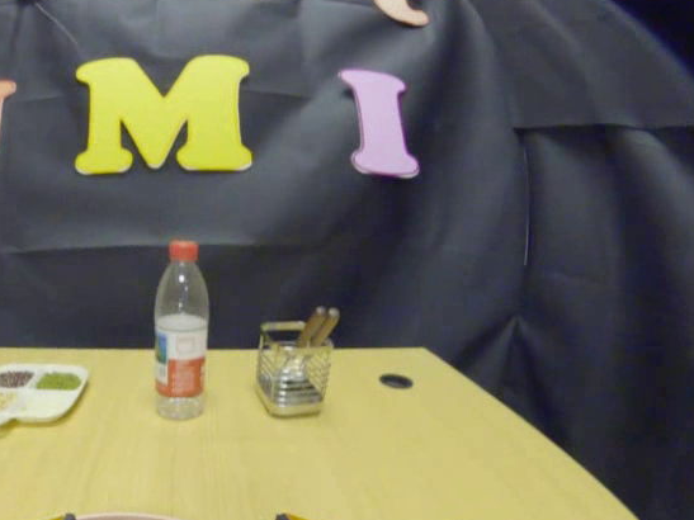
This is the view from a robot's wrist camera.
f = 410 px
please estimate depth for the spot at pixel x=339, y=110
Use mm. 855 mm
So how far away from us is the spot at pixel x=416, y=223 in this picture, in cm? 94.5 cm
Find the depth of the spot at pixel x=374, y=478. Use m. 0.363 m
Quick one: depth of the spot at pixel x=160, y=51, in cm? 70.7 cm
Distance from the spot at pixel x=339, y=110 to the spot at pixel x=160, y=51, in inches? 15.9 in
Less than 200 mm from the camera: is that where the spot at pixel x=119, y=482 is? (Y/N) N
